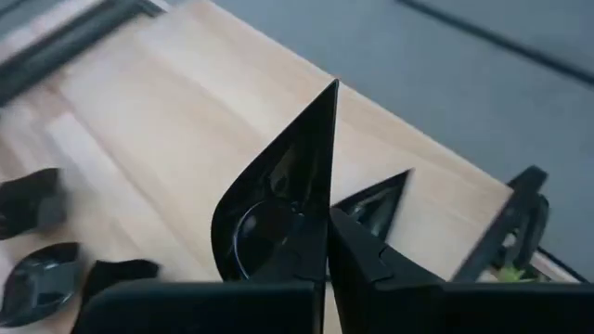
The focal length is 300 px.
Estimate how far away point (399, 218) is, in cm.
21.4
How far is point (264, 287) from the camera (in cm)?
3.5
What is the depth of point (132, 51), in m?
0.32
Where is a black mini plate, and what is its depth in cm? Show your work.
Pixel: (42, 284)
Endpoints: (29, 255), (49, 315)
Apparent span = sqrt((49 - 29)^2 + (315 - 255)^2) = 63 px
Real span: about 7.7 cm
Distance from the camera = focal length * real span / apparent span = 300 * 7.7 / 63 = 36.7 cm
